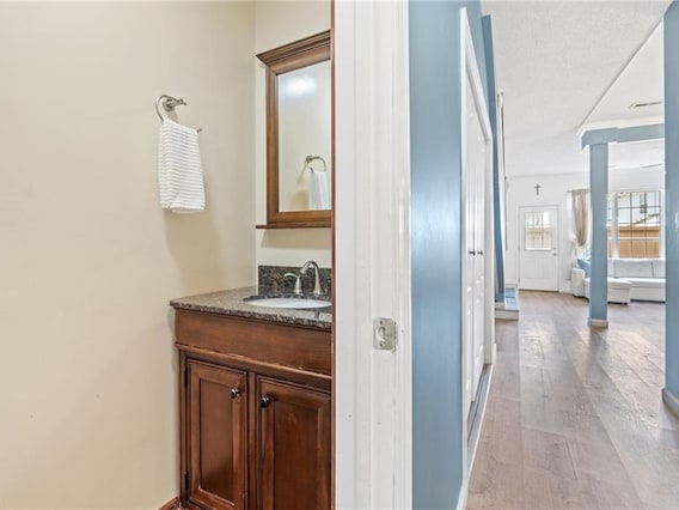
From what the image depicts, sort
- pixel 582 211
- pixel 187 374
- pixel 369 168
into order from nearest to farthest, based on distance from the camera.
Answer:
pixel 369 168
pixel 187 374
pixel 582 211

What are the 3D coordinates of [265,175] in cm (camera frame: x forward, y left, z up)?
(197, 39, 42)

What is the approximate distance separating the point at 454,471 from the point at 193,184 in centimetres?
148

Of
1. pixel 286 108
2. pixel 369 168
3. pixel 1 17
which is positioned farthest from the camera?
pixel 286 108

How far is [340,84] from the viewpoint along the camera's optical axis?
70cm

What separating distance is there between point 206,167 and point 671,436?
284 centimetres

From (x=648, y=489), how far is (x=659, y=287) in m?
6.64

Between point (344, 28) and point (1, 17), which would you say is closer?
point (344, 28)

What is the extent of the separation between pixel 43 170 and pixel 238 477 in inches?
47.3

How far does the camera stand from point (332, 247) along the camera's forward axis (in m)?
0.72

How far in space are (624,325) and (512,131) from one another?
9.60 feet

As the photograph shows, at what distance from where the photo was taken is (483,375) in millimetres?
3016

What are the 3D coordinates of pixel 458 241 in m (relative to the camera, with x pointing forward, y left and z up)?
(1.42, -0.45, 0.05)

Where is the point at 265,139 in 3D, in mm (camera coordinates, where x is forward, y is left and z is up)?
(1963, 387, 606)

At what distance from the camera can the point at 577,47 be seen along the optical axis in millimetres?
2933

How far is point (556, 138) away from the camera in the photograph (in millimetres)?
5509

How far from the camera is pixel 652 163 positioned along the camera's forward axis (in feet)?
22.0

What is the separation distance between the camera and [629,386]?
2835 millimetres

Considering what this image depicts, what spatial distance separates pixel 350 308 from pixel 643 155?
7.36 m

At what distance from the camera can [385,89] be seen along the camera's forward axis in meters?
0.67

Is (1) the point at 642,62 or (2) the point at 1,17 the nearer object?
(2) the point at 1,17

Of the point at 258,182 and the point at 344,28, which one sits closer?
the point at 344,28

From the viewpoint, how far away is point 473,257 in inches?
84.7
